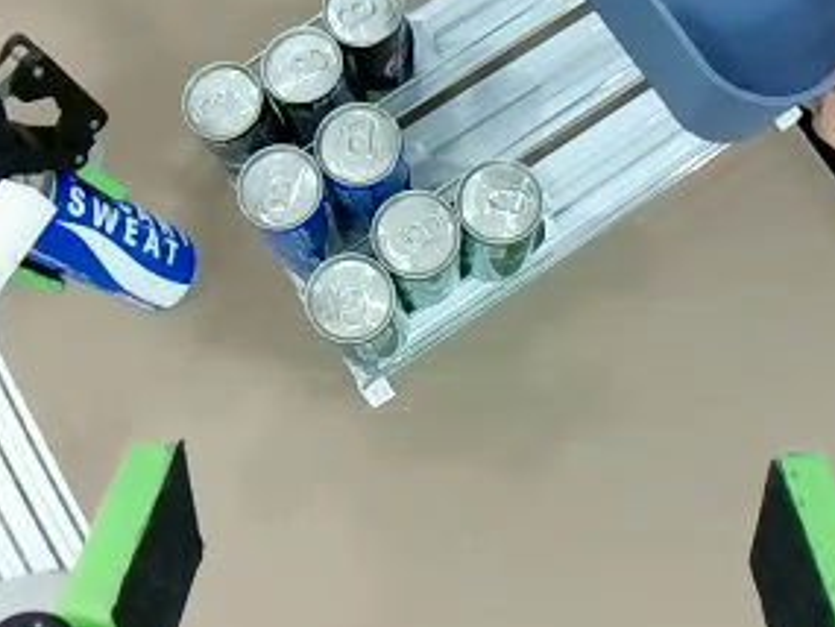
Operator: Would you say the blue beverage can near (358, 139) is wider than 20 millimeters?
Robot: Yes.
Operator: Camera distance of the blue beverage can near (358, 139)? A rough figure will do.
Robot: 622 millimeters.
